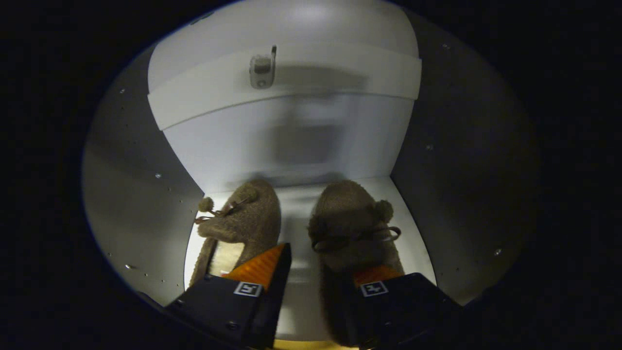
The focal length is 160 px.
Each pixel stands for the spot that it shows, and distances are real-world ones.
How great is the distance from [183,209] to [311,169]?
212 mm

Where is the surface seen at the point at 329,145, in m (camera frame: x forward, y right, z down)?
(0.191, 0.017, -0.051)

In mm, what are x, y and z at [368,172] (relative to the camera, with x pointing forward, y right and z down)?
(238, 82, -16)

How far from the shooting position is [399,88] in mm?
128

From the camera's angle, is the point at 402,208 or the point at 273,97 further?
the point at 402,208

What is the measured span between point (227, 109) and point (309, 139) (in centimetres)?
10.4

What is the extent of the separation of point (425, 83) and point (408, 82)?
2.1cm

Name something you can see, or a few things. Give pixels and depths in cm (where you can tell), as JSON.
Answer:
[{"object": "white rail", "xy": [340, 72], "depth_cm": 11.7}, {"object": "shoe cabinet", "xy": [146, 203]}, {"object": "small latch-like fitting", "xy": [261, 69], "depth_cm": 10.6}, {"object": "white back panel", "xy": [290, 141], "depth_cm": 18.1}]

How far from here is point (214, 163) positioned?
194 mm

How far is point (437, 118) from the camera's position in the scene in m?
0.115

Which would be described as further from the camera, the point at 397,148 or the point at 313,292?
the point at 397,148

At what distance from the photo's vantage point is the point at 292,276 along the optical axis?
14.6 centimetres

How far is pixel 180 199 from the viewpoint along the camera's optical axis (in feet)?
0.571

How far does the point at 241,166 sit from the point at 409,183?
0.235 metres

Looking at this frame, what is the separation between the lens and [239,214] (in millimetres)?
141

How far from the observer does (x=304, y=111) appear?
15.1 cm

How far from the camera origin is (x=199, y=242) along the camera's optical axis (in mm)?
172

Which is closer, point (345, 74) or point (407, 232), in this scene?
point (345, 74)
